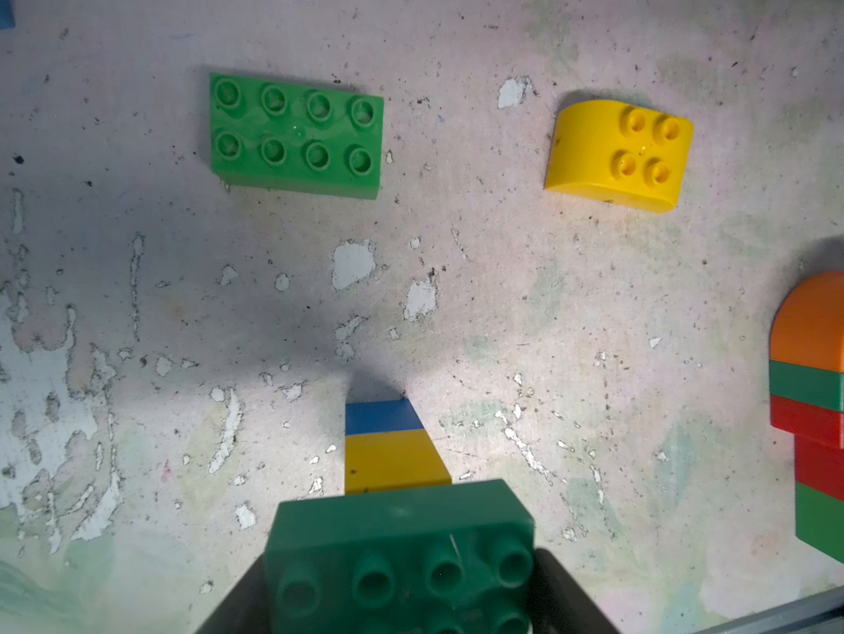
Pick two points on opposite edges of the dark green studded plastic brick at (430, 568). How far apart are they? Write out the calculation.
Real size: about 5.6 cm
Edge pixels: (267, 580), (533, 561)
Size in pixels = sqrt((533 - 267)^2 + (580 - 561)^2) = 267 px
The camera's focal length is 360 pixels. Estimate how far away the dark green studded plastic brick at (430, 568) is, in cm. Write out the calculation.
Depth = focal length * real size / size in pixels = 360 * 5.6 / 267 = 7.6 cm
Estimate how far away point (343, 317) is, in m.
0.168
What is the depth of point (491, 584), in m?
0.082
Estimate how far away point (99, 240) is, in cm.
15.0
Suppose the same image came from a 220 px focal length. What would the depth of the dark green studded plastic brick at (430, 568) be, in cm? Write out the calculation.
Depth = focal length * real size / size in pixels = 220 * 5.6 / 267 = 4.6 cm
